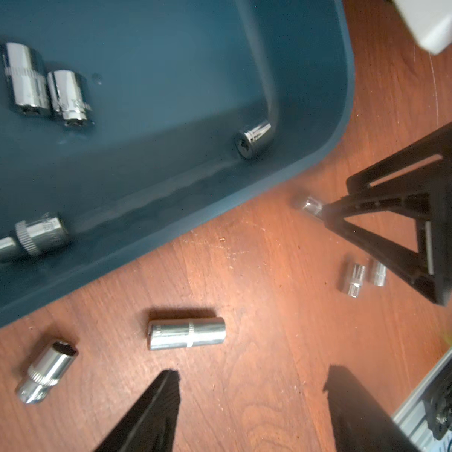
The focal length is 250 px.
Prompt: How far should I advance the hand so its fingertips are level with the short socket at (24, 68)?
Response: About 72 mm.

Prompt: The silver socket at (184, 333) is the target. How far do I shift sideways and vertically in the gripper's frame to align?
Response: It's 45 mm left and 37 mm down.

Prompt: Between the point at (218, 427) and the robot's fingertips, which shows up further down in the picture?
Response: The point at (218, 427) is further down in the picture.

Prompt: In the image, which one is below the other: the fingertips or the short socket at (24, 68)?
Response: In the image, the fingertips are below the short socket at (24, 68).

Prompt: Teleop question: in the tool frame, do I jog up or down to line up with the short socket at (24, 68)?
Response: It's up in the gripper's frame.

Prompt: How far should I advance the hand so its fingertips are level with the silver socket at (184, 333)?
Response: About 51 mm.

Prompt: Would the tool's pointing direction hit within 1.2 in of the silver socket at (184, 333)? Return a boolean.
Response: False

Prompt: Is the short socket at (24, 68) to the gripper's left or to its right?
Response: My answer: left.

